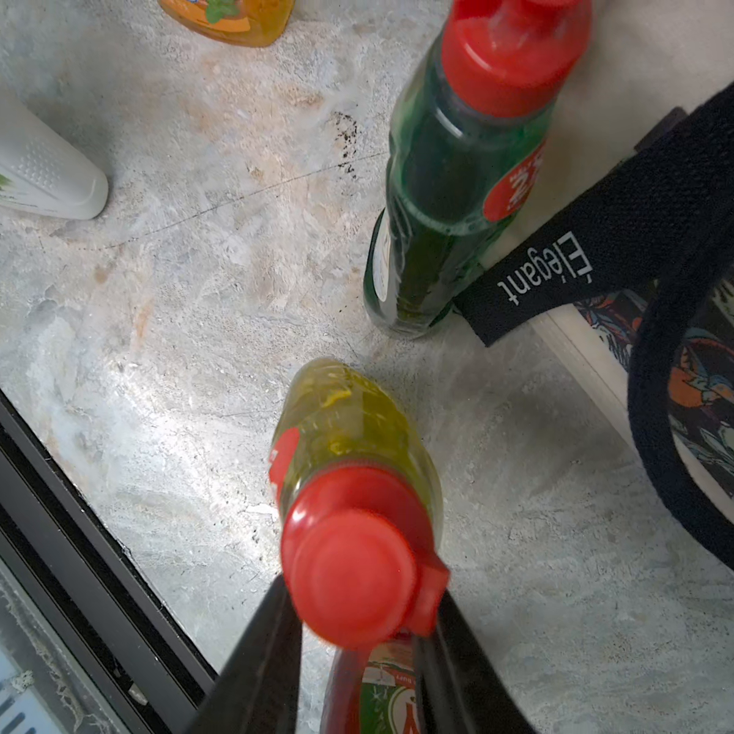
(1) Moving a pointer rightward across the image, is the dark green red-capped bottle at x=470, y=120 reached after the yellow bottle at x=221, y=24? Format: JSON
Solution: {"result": "yes"}
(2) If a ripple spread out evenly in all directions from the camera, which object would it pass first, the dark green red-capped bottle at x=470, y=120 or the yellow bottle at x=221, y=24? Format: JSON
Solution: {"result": "the dark green red-capped bottle"}
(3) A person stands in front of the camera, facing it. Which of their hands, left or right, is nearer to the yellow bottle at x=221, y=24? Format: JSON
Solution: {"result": "right"}
